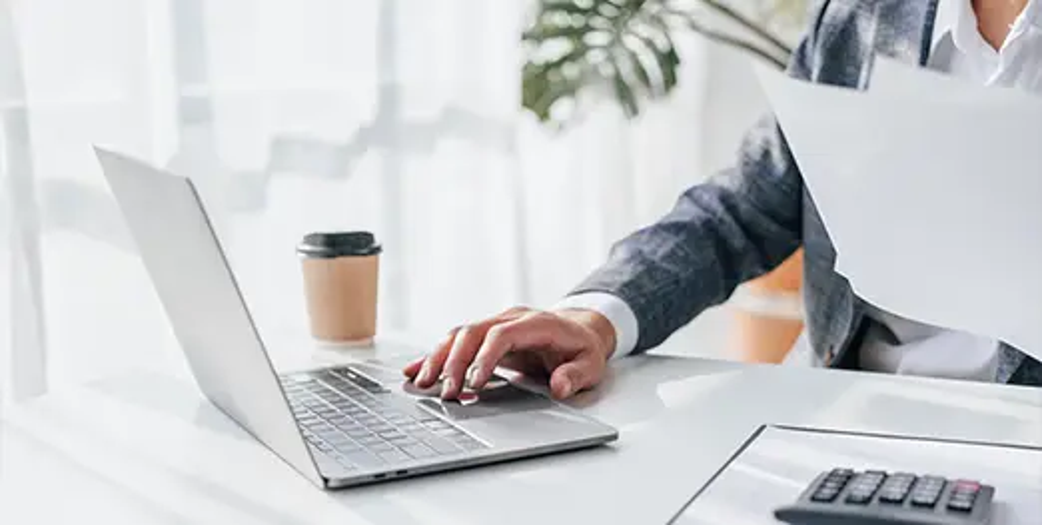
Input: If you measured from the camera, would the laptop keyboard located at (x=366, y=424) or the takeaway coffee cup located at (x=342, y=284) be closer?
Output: laptop keyboard
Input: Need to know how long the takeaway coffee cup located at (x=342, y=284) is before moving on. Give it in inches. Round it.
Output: 4
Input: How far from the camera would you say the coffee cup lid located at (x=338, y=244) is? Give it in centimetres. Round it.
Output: 199
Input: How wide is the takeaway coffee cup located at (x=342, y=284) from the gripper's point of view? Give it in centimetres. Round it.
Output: 7
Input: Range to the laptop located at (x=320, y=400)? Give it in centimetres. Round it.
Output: 176
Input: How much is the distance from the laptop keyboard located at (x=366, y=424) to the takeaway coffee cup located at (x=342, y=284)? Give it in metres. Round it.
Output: 0.33
